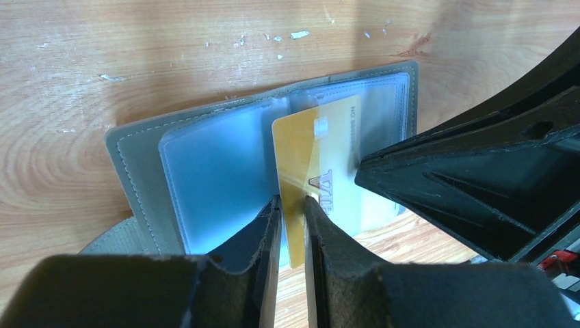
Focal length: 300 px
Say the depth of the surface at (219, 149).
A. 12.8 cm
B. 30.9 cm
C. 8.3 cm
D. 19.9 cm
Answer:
A
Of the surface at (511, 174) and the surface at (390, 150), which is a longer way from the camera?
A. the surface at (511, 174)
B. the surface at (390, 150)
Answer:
B
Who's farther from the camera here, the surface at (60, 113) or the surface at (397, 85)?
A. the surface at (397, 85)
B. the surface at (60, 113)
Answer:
A
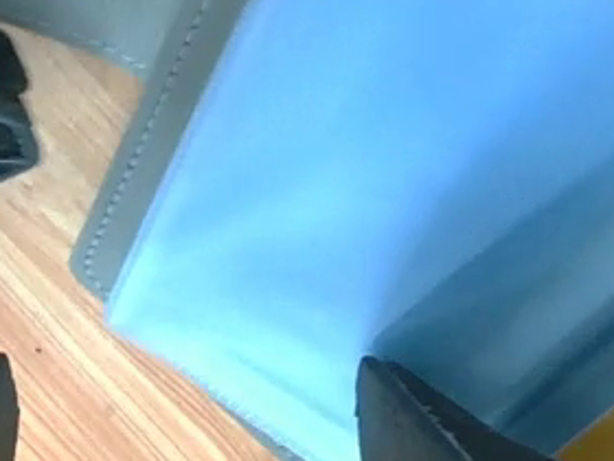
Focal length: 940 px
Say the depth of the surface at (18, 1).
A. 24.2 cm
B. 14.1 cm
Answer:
B
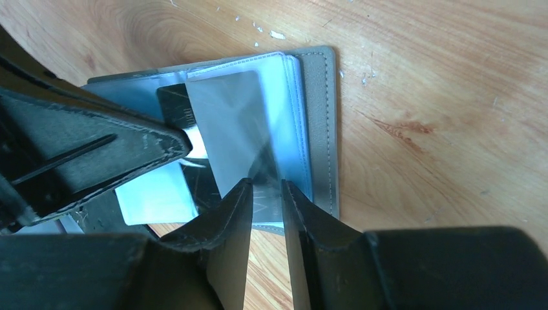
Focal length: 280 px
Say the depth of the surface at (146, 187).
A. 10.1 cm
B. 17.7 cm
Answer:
B
